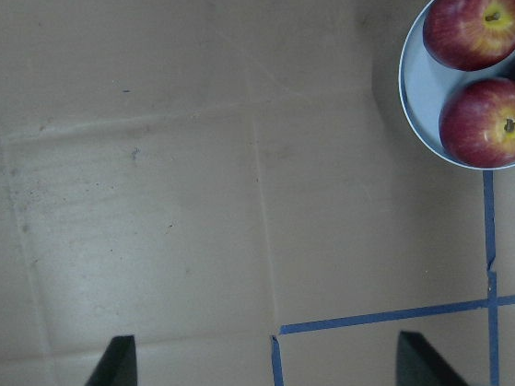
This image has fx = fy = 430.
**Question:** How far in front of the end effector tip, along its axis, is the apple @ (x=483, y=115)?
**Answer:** 212 mm.

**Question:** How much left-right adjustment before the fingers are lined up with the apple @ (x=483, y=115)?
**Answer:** Right 201 mm.

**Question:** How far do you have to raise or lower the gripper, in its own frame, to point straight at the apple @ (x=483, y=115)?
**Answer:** Up 103 mm.

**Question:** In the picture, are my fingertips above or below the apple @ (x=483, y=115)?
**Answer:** Below.

